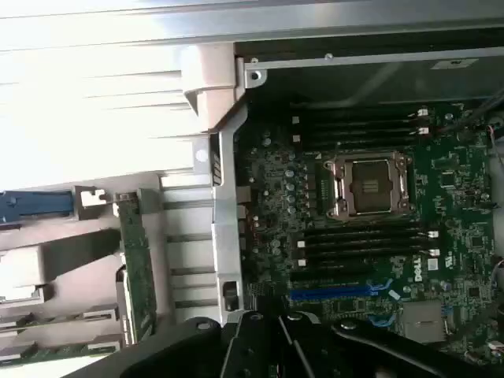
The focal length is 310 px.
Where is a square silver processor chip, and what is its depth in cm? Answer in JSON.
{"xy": [370, 180], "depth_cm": 35.4}
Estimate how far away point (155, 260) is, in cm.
36.8
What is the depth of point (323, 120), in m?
0.356
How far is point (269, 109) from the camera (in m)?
0.345
